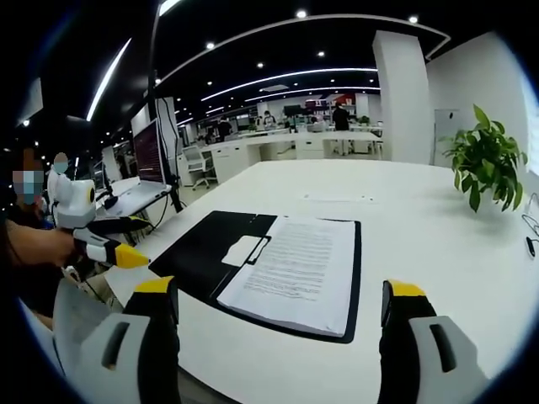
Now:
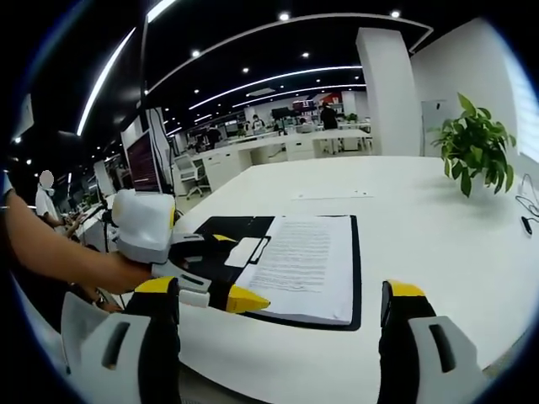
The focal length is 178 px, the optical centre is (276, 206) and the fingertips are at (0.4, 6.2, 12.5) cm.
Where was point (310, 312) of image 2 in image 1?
[303, 320]
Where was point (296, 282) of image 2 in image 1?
[291, 287]
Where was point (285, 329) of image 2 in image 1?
[277, 335]
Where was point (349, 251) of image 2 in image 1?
[349, 258]
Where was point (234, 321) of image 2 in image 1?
[227, 322]
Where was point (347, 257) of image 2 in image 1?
[347, 265]
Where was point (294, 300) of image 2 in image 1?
[288, 306]
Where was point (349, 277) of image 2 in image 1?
[347, 287]
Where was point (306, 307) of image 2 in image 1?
[299, 315]
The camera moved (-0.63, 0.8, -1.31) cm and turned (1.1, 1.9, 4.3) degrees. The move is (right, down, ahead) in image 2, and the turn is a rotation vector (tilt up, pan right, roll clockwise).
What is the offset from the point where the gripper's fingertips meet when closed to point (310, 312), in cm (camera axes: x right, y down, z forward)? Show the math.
Match in image 1: (303, 320)
Lens distortion: too large to triangulate
Estimated depth ≈ 22.8 cm
Right of the camera ≈ 5.1 cm
Down from the camera ≈ 15.8 cm
Offset = (right, down, depth) - fingertips = (5.1, 15.8, 22.8) - (0.4, 6.2, 12.5) = (4.7, 9.6, 10.3) cm
Would closing now pinch that exact spot? no
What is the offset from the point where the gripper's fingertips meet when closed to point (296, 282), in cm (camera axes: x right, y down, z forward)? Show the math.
Match in image 1: (291, 287)
Lens distortion: small
Without the rotation = (291, 287) rotated by (-1.1, -1.9, -4.3) degrees = (291, 290)
Shift in y = 290 - 282 = 8 px, too small to triangulate
Estimated depth ≈ 28.9 cm
Right of the camera ≈ 3.4 cm
Down from the camera ≈ 13.3 cm
Offset = (right, down, depth) - fingertips = (3.4, 13.3, 28.9) - (0.4, 6.2, 12.5) = (3.0, 7.1, 16.4) cm
Would closing now pinch that exact spot? no
